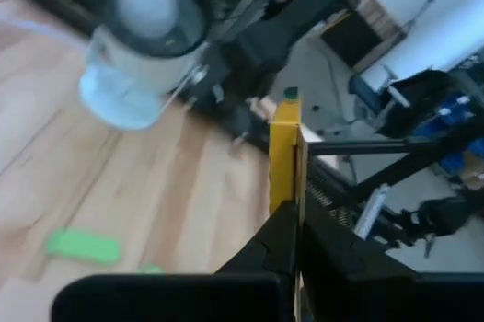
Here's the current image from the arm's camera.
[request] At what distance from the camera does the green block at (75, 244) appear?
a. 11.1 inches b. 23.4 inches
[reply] a. 11.1 inches
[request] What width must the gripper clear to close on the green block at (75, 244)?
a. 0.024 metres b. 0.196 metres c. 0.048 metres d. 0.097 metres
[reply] a. 0.024 metres
